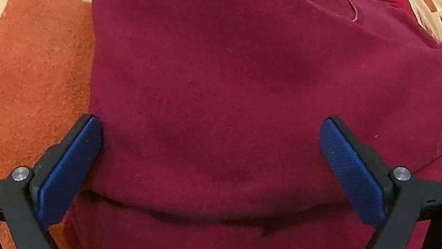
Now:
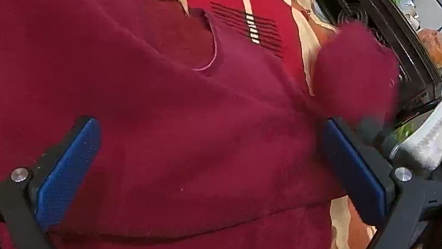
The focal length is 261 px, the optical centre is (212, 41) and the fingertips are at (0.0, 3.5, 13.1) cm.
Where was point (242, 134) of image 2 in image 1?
[408, 76]
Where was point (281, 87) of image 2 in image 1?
[414, 32]
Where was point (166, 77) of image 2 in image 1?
[331, 29]
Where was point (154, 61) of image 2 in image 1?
[317, 14]
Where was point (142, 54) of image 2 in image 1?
[305, 9]
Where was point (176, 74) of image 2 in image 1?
[339, 24]
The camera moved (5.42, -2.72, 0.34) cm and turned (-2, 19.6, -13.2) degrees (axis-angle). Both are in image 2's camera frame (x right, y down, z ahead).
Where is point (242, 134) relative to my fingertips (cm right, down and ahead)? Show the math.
Same point in image 1: (408, 76)
Lens distortion: too large to triangulate
Estimated depth ≈ 19.6 cm
Right of the camera ≈ 2.4 cm
Down from the camera ≈ 7.3 cm
Offset = (right, down, depth) − fingertips = (2.4, 7.3, 19.6) − (0.0, 3.5, 13.1) = (2.4, 3.8, 6.5) cm
Would the fingertips close on that exact spot? no
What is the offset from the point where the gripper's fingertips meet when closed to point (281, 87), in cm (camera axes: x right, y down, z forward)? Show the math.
Same point in image 1: (414, 32)
Lens distortion: too large to triangulate
Estimated depth ≈ 27.8 cm
Right of the camera ≈ 7.7 cm
Down from the camera ≈ 5.0 cm
Offset = (right, down, depth) − fingertips = (7.7, 5.0, 27.8) − (0.0, 3.5, 13.1) = (7.7, 1.5, 14.7) cm
Would the fingertips close on that exact spot? no
